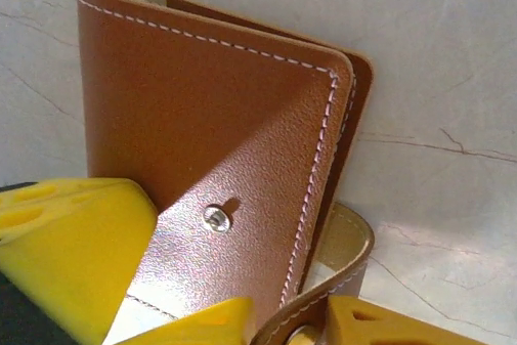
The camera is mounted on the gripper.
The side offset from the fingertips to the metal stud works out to 2 cm to the left.
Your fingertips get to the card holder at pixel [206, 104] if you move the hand 2 cm to the left, 4 cm up and 2 cm forward.
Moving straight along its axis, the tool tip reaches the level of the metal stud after 2 cm.
